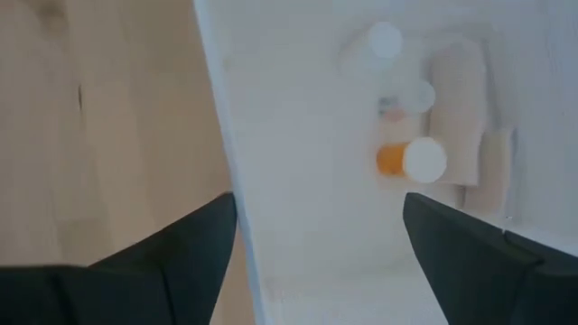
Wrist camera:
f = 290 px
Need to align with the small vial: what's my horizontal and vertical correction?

Correction is 5 inches to the right and 0 inches up.

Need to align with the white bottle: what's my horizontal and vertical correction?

Correction is 3 inches to the right and 3 inches up.

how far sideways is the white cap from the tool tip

That's 4 inches to the right.

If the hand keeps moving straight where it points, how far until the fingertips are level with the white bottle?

8 inches forward.

